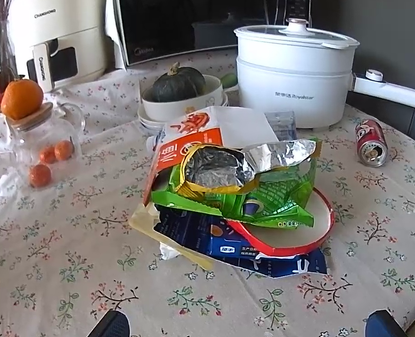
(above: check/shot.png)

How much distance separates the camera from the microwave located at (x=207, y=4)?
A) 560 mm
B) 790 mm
A)
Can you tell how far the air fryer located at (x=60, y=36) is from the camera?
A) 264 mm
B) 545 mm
B)
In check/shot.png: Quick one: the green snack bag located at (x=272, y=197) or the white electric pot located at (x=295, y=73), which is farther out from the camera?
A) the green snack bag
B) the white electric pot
B)
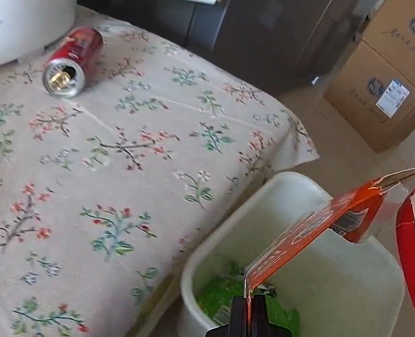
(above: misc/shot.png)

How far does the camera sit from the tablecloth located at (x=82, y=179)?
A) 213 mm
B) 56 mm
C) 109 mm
A)
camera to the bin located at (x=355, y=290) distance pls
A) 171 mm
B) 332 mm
B)
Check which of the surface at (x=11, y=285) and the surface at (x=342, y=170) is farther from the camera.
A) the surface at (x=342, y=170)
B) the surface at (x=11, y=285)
A)
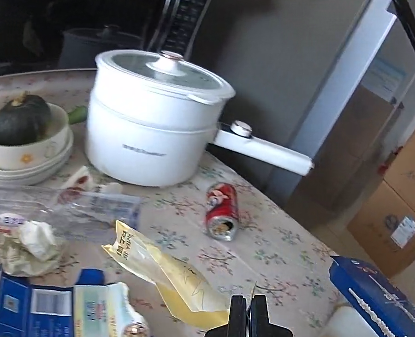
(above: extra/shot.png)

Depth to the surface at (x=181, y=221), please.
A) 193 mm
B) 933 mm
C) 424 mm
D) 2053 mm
C)
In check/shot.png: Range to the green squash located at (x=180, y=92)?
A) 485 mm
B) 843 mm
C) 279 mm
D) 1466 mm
A)
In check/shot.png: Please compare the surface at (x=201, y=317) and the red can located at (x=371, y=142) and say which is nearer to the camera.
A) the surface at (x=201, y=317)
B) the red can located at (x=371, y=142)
A)
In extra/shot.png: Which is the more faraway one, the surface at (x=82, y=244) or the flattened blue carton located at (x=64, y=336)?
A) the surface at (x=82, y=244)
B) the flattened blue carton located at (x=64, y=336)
A)
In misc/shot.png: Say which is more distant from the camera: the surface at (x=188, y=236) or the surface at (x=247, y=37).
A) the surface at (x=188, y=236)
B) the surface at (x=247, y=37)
B)
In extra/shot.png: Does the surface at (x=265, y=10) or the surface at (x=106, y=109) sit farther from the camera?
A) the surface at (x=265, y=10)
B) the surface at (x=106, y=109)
A)
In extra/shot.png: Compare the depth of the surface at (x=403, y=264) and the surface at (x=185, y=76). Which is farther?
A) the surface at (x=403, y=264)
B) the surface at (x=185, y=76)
A)
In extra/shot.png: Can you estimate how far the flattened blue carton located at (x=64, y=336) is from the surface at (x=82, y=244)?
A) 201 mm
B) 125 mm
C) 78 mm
B)
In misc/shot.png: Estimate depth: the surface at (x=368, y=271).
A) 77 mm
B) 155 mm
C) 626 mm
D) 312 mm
D)
